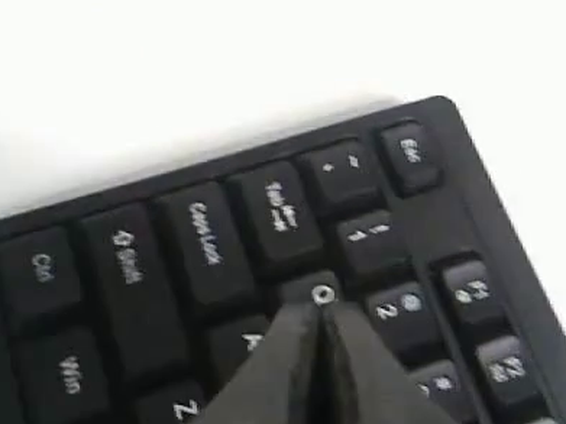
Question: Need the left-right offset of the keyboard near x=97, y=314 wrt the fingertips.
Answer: 1.9 inches left

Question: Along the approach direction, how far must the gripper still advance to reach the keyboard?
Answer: 1.6 inches

